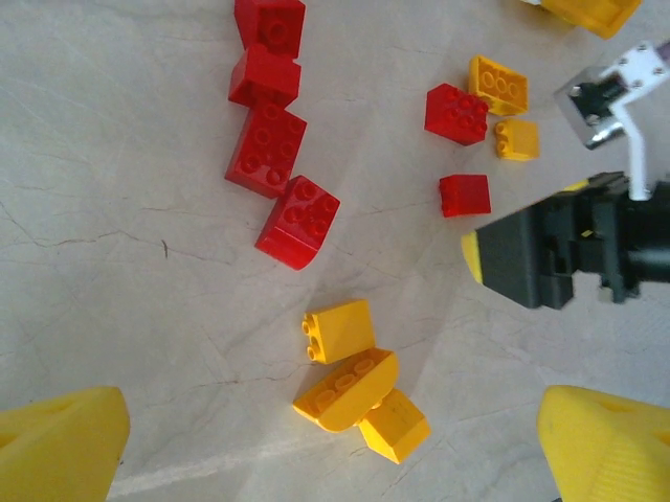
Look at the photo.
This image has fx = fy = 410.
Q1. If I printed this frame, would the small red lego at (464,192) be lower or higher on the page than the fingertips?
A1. In the frame, the small red lego at (464,192) appears higher than the fingertips.

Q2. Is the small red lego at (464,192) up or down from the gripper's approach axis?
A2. Move the gripper down.

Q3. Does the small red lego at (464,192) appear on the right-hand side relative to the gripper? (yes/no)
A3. yes

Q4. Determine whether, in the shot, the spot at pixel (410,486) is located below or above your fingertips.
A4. The spot at pixel (410,486) appears below the fingertips in the shot.

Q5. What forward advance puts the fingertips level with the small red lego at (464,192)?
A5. 23.3cm ahead.

